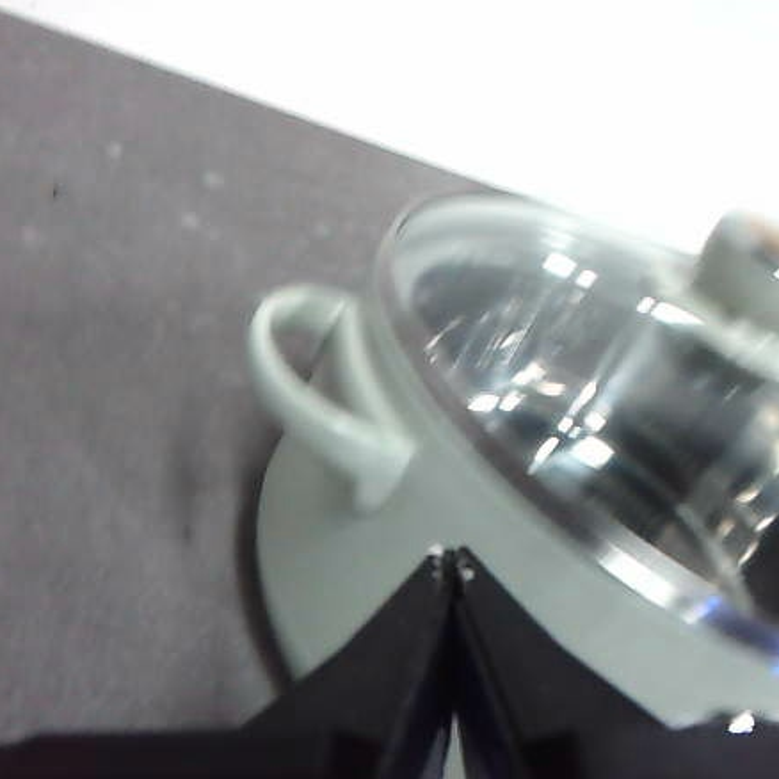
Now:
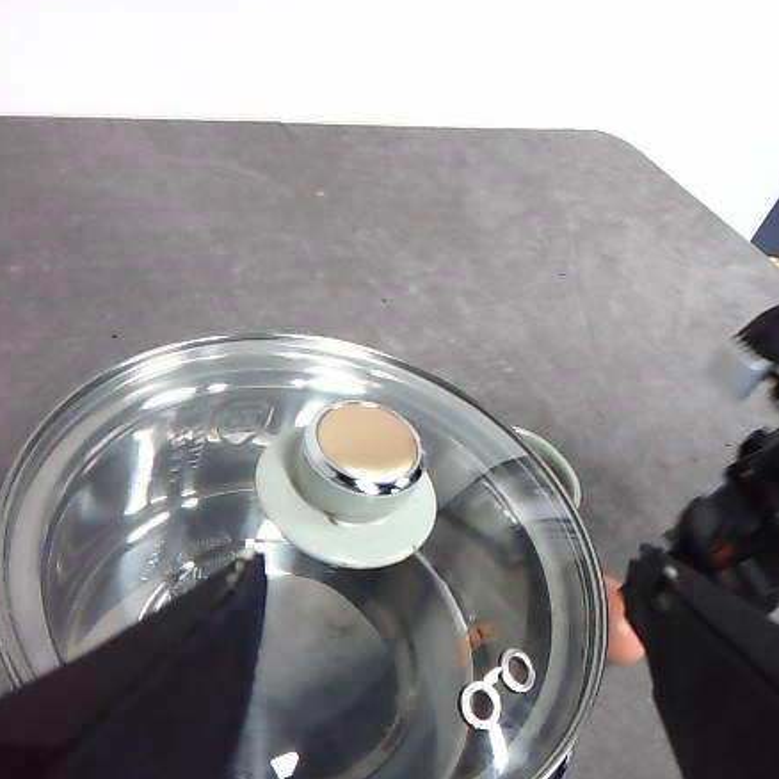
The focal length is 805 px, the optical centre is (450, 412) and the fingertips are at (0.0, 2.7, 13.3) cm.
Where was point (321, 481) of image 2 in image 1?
[740, 255]
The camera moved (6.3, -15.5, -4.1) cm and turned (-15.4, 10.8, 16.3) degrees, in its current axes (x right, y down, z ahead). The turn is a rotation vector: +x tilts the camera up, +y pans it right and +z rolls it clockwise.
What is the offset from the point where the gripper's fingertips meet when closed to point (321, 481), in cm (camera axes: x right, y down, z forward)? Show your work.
Same point in image 1: (740, 255)
Lens distortion: small
Without the rotation = (740, 255) rotated by (15.4, -10.8, -16.3) degrees = (510, -34)
Shift in y = -34 − 481 = -515 px
Pixels from centre = -34 − 412 = -446 px
Depth = (focal length × move down − pixels from centre × move ahead) ÷ shift = (805 × (-15.5) − (-446) × (-4.1)) ÷ (-515) = (-12477.5 − 1828.6) ÷ (-515) = -14306.1 ÷ (-515) = 27.8 cm
Right of the camera = (x − centre x) × depth ÷ focal length = (321 − 450) × 27.8 ÷ 805 = -4.5 cm
Down from the camera = (y − centre y) × depth ÷ focal length = (481 − 412) × 27.8 ÷ 805 = 2.4 cm
From the fingertips = (right, down, depth) − fingertips = (-4.5, 2.4, 27.8) − (0.0, 2.7, 13.3) = (-4.5, -0.3, 14.5) cm
Would the fingertips close on that exact spot? no
